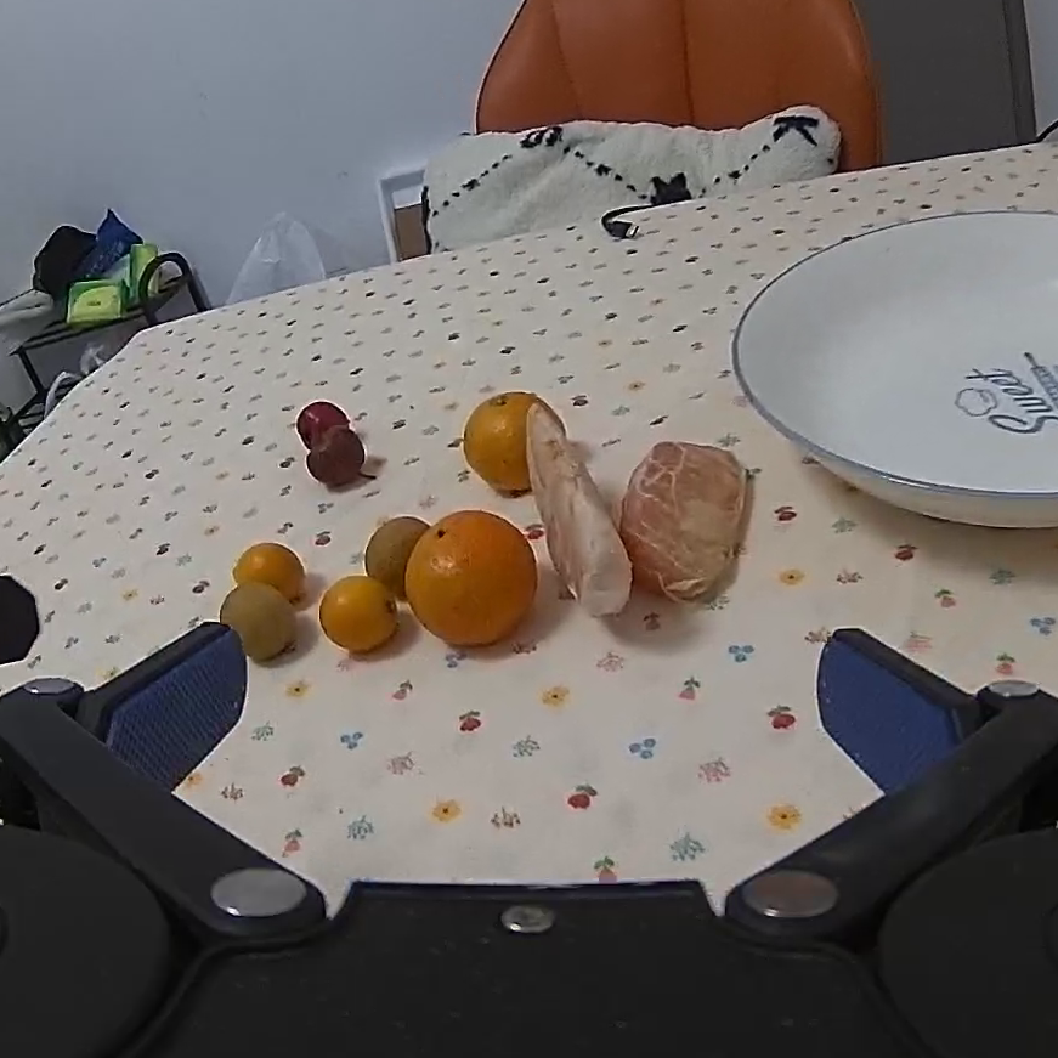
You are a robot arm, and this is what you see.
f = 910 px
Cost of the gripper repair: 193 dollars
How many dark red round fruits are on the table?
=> There are two dark red round fruits on the table.
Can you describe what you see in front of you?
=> I see a table with a patterned cloth holding assorted fruit and a large white dish, with an orange chair and a fluffy white cushion behind it.
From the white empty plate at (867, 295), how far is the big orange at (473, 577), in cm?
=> Approx. 21.5 centimetres.
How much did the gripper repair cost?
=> The gripper repair cost 193 dollars.
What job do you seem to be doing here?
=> It looks like I am about to pick up fruit from the table, perhaps to put it in the white dish.
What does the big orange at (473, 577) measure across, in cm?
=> Approx. 4.3 centimetres.
